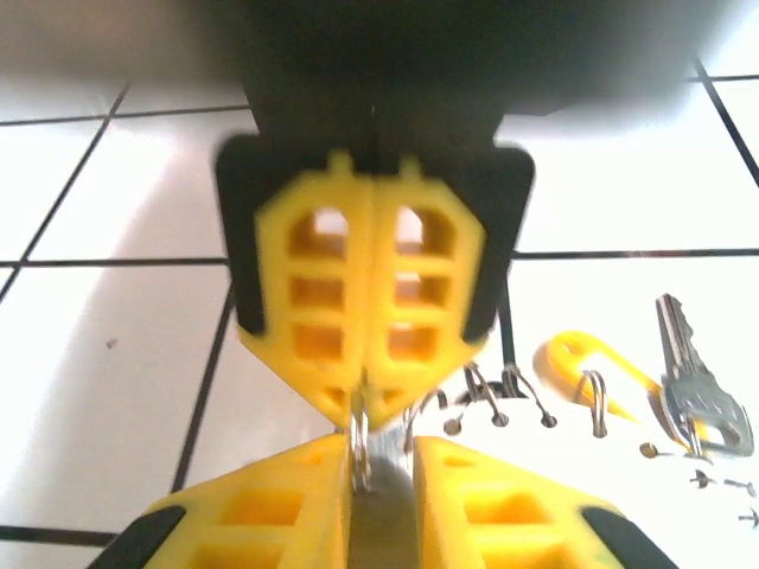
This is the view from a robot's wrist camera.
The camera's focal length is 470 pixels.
Operator: If the yellow tag at (587, 357) were removed, would the number of items to the right of the gripper, from the camera's view, go down?
Robot: Yes
Operator: If one sentence says the yellow tag at (587, 357) is not left of centre and another says the yellow tag at (587, 357) is not right of centre, which sentence is correct, the first or the second?
Robot: The first
